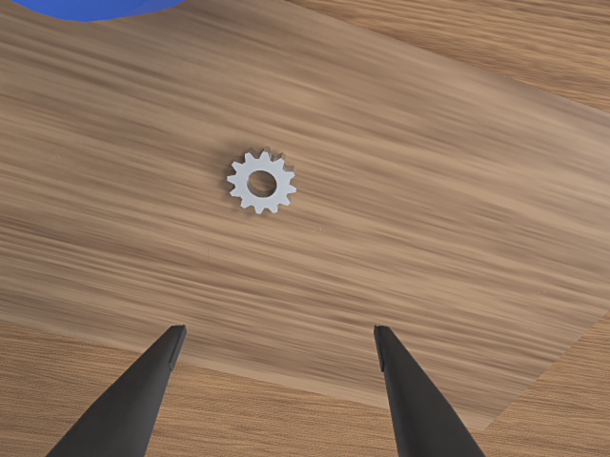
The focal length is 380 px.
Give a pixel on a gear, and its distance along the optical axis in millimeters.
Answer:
(266, 165), 212 millimeters

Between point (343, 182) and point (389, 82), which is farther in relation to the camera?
point (343, 182)

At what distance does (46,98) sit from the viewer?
0.679 feet

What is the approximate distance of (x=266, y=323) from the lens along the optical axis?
0.965 feet

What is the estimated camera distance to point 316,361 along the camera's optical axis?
1.036 ft

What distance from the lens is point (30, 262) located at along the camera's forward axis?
273 millimetres

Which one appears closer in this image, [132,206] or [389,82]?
[389,82]

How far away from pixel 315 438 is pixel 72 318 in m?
0.26

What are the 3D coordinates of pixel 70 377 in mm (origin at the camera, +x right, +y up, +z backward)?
(-218, -138, -351)

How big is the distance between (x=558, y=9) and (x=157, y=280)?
0.28m

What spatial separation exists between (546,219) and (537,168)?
0.123 ft

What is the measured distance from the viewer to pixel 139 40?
18.9cm

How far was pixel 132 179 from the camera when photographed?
232 millimetres

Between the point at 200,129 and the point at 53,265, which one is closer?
the point at 200,129

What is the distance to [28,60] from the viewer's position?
19.7 centimetres

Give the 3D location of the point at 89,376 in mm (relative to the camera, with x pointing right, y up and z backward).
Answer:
(-199, -137, -348)

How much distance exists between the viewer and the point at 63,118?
21.3cm

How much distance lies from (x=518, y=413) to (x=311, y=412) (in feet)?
0.62
